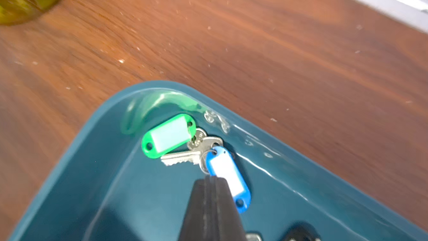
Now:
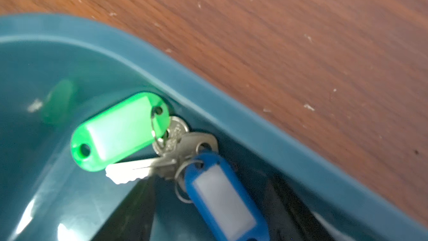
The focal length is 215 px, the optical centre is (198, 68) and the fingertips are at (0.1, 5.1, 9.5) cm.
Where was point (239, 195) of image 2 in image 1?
[235, 172]
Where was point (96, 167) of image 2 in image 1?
[155, 155]
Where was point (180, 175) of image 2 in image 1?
[202, 159]
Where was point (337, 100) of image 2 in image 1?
[289, 115]
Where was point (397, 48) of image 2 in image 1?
[322, 84]
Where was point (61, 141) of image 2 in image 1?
[133, 143]
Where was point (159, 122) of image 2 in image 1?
[190, 130]
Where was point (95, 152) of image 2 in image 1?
[155, 147]
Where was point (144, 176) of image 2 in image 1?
[181, 161]
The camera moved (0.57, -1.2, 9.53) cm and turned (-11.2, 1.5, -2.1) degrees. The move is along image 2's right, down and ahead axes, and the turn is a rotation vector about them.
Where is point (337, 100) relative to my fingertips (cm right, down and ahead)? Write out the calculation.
In image 1: (289, 115)
Lens distortion: small
Without the rotation = (289, 115) rotated by (11.2, -1.5, 2.1) degrees = (279, 75)
Parallax in x = 279 - 337 = -58 px
Pixels from centre = 279 - 198 = 81 px
Depth = (focal length * move right - pixels from centre * move ahead) / parallax = (215 * 0.57 - 81 * 9.53) / (-58) = (122.55 - 771.93) / (-58) = -649.38 / (-58) = 11.2 cm
Right of the camera ~ 7.2 cm
Down from the camera ~ 1.5 cm
From the fingertips = (right, down, depth) - fingertips = (7.2, 1.5, 11.2) - (0.1, 5.1, 9.5) = (7.1, -3.6, 1.7) cm
If I closed now, would that point be between the fingertips? no
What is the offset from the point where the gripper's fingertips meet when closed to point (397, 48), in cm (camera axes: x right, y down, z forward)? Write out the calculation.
In image 1: (322, 84)
Lens distortion: small
Without the rotation = (322, 84) rotated by (11.2, -1.5, 2.1) degrees = (315, 46)
Parallax in x = 315 - 397 = -82 px
Pixels from centre = 315 - 198 = 117 px
Depth = (focal length * move right - pixels from centre * move ahead) / parallax = (215 * 0.57 - 117 * 9.53) / (-82) = (122.55 - 1115.01) / (-82) = -992.46 / (-82) = 12.1 cm
Right of the camera = (x - centre x) * depth / focal length = (397 - 198) * 12.1 / 215 = 11.2 cm
Down from the camera = (y - centre y) * depth / focal length = (48 - 68) * 12.1 / 215 = -1.1 cm
From the fingertips = (right, down, depth) - fingertips = (11.2, -1.1, 12.1) - (0.1, 5.1, 9.5) = (11.1, -6.2, 2.6) cm
If I closed now, would that point be between the fingertips? no
